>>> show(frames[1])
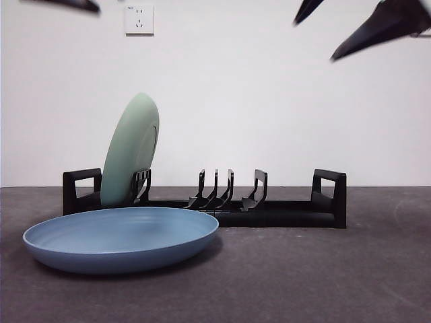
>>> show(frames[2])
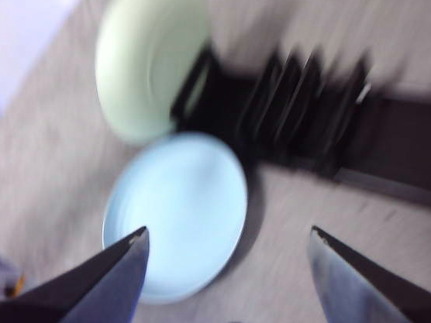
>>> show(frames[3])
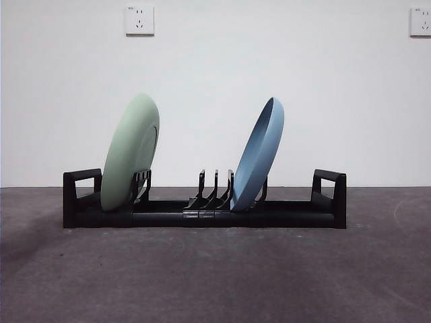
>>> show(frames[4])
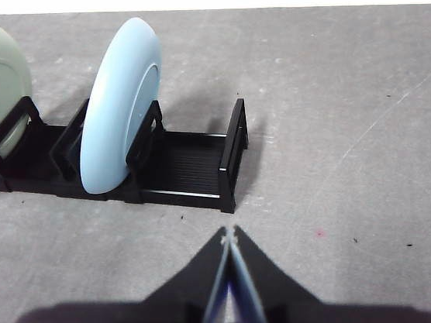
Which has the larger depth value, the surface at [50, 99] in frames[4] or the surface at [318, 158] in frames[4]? the surface at [50, 99] in frames[4]
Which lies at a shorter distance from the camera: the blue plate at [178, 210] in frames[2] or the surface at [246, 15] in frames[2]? the blue plate at [178, 210] in frames[2]
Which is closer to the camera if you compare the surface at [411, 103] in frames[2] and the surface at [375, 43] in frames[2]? the surface at [411, 103] in frames[2]
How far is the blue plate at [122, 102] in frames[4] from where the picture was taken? approximately 320 mm
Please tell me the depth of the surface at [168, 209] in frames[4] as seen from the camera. approximately 431 mm
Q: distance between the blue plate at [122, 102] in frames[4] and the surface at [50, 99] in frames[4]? approximately 368 mm
